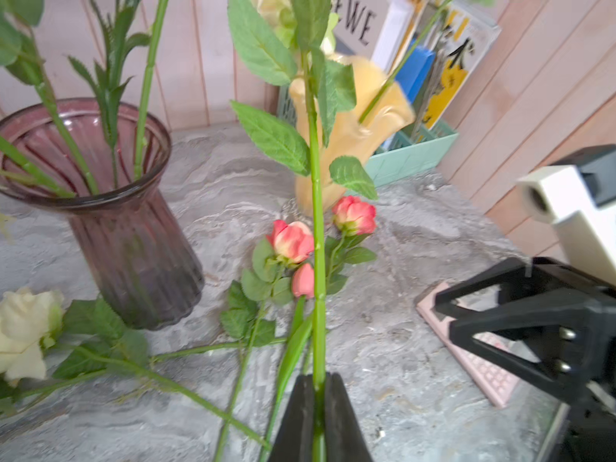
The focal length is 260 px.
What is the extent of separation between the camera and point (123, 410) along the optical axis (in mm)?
267

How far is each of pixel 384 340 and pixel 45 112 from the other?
0.401 metres

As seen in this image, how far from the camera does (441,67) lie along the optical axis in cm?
45.3

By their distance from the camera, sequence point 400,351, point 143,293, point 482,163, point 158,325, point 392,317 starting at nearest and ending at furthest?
1. point 143,293
2. point 158,325
3. point 400,351
4. point 392,317
5. point 482,163

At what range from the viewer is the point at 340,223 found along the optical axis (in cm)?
43.5

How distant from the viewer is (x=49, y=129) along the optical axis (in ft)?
0.589

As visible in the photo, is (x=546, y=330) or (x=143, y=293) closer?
(x=546, y=330)

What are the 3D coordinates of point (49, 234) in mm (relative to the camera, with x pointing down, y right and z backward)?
(5, -336, -352)

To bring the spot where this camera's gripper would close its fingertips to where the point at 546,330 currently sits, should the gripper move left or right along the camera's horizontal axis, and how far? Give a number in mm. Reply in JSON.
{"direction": "right", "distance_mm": 152}

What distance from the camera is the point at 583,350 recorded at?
14.5 cm

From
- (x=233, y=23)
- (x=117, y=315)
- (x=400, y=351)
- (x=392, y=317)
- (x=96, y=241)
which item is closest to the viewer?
(x=233, y=23)

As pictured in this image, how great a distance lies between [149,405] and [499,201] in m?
0.729

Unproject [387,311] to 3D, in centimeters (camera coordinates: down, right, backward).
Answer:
(11.6, 12.2, -38.8)

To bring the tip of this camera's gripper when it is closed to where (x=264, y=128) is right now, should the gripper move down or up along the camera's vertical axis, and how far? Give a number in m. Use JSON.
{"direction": "up", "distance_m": 0.095}

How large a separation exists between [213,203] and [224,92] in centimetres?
24.9

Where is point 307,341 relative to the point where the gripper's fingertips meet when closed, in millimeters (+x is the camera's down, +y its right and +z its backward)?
(84, -5, -245)

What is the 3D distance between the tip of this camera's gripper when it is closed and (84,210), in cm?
16.1

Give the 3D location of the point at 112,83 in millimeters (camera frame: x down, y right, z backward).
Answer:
(-94, -132, -183)

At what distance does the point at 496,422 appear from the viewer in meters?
0.330

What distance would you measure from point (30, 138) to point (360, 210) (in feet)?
1.167

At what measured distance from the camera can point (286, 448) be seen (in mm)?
61

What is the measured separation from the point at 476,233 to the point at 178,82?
0.649 meters

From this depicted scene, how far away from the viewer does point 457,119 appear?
0.606 m

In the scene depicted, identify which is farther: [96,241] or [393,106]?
[393,106]

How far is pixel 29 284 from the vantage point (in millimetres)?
315

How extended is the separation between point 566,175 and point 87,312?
44.8cm

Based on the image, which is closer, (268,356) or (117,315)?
(117,315)
